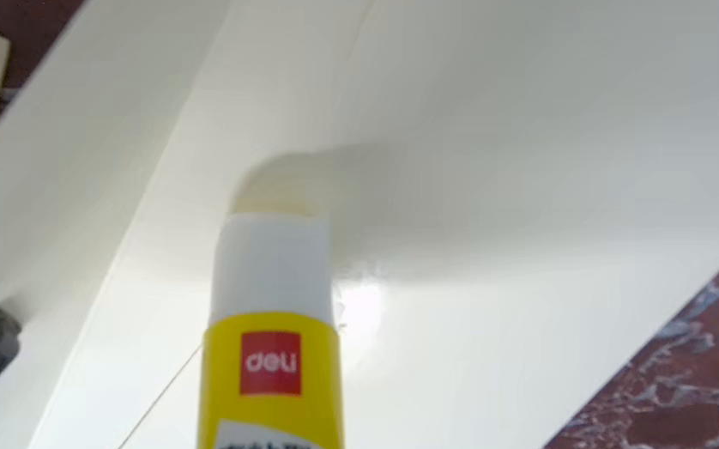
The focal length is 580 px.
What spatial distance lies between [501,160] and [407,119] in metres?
0.020

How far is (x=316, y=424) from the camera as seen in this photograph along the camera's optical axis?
9.0 centimetres

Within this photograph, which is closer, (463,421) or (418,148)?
(418,148)

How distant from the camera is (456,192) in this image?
4.83 inches

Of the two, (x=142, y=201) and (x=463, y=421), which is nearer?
(x=142, y=201)

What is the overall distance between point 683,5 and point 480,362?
7.7 centimetres

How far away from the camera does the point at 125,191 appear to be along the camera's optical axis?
0.372ft

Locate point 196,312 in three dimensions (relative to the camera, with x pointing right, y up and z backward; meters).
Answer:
(-0.039, -0.019, -0.130)

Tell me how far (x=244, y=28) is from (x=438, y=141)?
4.2 cm

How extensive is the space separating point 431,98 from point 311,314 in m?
0.045

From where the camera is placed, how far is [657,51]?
0.114 meters

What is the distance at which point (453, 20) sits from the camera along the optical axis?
108 mm

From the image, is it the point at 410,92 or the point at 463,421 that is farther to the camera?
the point at 463,421

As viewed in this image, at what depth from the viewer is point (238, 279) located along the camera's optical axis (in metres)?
0.104

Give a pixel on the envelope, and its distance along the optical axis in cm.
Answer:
(613, 88), 11.7 cm

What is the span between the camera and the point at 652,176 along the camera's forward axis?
125mm

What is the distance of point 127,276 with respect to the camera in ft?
0.409

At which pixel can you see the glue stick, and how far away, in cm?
(274, 427), 8.7 cm

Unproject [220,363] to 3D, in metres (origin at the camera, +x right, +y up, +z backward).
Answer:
(-0.024, -0.022, -0.095)
